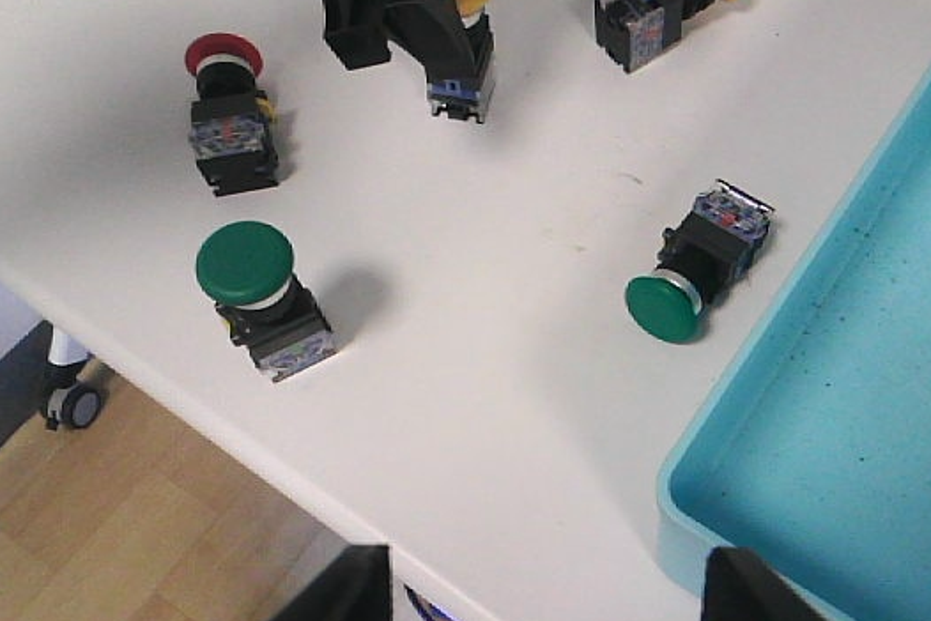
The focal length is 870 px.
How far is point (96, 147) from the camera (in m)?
0.462
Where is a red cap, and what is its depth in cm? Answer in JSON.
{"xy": [216, 43], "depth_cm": 44.5}
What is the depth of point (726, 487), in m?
0.379
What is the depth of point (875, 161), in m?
0.328
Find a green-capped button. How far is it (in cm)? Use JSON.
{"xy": [243, 264], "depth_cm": 34.1}
